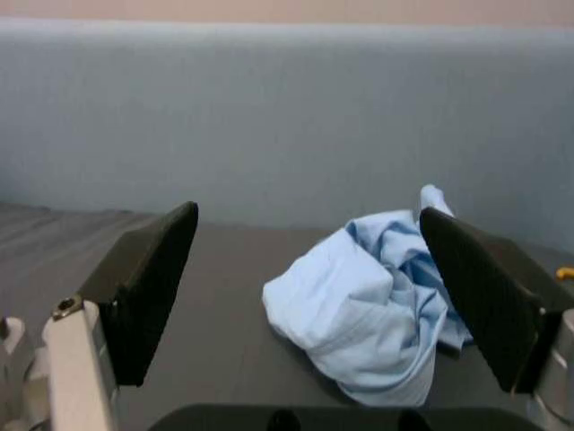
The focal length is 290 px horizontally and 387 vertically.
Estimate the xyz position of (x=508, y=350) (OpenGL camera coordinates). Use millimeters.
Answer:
(65, -29, -84)

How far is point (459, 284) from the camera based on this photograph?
0.103 m

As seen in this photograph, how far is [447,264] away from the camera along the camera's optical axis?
0.360 ft

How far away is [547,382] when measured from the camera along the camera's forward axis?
75 millimetres

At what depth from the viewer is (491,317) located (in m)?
0.089

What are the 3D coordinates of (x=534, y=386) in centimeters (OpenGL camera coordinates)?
(7.0, -3.5, -8.0)

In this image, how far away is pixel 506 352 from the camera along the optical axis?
8.4cm

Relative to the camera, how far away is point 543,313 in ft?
0.239

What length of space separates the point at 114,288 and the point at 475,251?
0.364 feet

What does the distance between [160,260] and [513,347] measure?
0.354 ft

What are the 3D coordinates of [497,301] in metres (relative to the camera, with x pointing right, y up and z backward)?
(0.064, -0.019, -0.086)

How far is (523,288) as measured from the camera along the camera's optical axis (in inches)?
3.10

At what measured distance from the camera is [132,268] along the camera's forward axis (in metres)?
0.085

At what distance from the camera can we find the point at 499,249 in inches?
3.66
